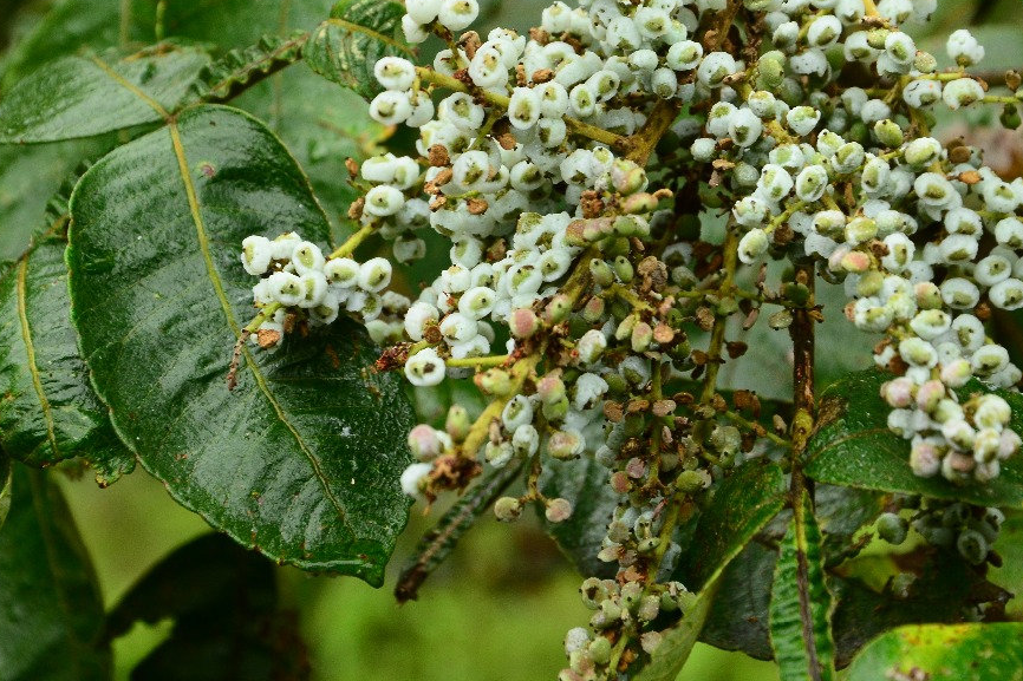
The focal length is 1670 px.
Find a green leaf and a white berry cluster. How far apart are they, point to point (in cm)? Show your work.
Green leaf: pixel (186, 335), depth ~ 36.7 cm
White berry cluster: pixel (313, 286), depth ~ 34.8 cm
Gap across the image ~ 3.3 cm
Depth gap = 36.7 - 34.8 = 1.9 cm
Total distance = sqrt(gap across the image**2 + depth gap**2) = sqrt(3.3**2 + 1.9**2) = 3.8 cm
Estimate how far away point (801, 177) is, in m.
0.34
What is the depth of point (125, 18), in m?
0.52
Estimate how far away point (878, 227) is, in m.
0.34
